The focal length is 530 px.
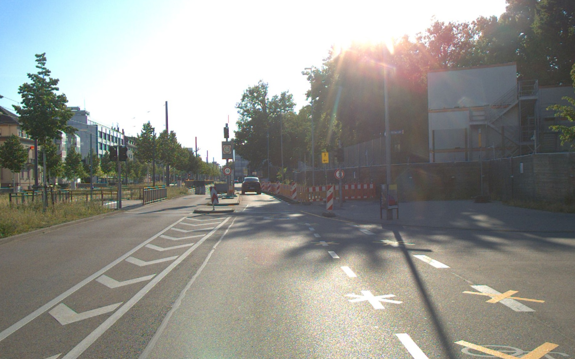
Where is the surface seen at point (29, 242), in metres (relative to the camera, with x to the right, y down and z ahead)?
(-6.35, 1.47, 13.24)

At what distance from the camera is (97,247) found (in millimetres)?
12291

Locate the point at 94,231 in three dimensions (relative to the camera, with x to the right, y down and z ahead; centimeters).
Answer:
(-580, 148, 1612)

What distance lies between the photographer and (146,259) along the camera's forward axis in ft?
34.3

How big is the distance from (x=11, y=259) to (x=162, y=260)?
9.90 feet

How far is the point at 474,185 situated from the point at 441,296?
84.9 ft

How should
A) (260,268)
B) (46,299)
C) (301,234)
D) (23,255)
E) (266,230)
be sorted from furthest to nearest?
1. (266,230)
2. (301,234)
3. (23,255)
4. (260,268)
5. (46,299)

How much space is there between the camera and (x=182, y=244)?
12673mm

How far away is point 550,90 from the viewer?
47201mm

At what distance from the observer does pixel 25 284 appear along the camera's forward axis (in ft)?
26.3

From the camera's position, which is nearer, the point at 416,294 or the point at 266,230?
the point at 416,294

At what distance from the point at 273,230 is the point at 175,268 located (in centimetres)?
736

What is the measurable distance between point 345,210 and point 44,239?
15.7m

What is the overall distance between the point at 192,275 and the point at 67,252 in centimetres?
426

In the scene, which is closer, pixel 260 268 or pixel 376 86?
pixel 260 268

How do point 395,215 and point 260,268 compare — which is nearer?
point 260,268

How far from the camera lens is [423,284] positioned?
24.9 ft

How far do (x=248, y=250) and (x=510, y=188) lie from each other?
18.2 metres

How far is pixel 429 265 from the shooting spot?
9.03 metres

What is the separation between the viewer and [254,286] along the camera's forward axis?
7.61 m

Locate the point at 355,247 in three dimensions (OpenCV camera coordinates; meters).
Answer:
(1.48, 1.42, 11.72)

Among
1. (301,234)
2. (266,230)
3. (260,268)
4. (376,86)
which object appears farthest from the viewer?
(376,86)

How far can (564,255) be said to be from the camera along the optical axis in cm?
1009
